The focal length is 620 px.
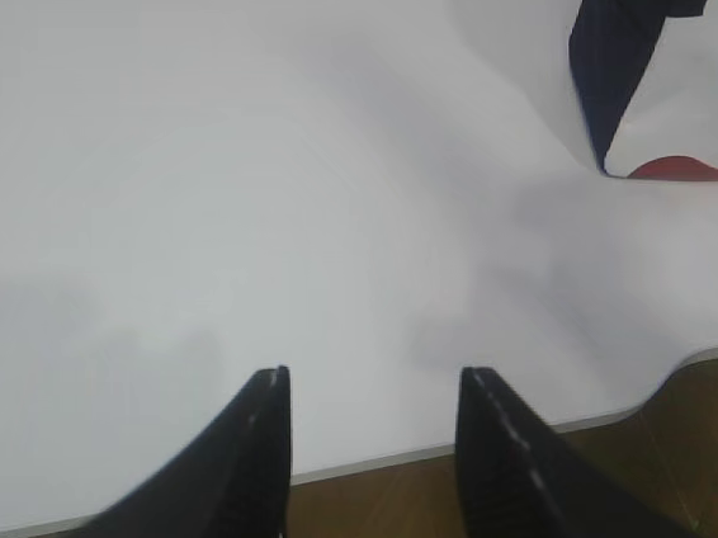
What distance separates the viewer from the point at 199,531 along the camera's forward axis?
0.227 feet

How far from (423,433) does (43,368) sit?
0.17 m

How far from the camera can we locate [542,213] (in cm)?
32.9

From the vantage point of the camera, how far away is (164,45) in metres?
0.41

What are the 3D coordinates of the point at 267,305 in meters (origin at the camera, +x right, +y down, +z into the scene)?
(-0.043, 0.017, 0.293)

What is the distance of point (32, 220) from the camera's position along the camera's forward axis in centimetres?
32.3

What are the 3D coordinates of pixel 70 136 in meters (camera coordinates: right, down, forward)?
(-0.164, -0.076, 0.358)

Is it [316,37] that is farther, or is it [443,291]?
[316,37]

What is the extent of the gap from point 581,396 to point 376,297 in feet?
0.33

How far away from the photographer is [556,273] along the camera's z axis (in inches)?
12.08

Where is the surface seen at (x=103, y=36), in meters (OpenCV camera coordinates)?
(-0.169, -0.154, 0.413)

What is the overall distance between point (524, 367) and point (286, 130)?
191 mm

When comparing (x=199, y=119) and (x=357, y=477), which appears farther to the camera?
(x=199, y=119)

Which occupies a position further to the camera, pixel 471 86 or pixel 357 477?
pixel 471 86

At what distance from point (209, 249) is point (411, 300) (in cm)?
10.4

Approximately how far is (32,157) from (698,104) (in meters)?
0.35

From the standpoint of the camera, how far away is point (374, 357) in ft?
0.91

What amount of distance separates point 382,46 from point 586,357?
246 mm

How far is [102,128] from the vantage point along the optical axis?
36.1 centimetres

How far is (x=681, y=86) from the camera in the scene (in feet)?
0.96

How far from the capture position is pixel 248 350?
27.9 centimetres
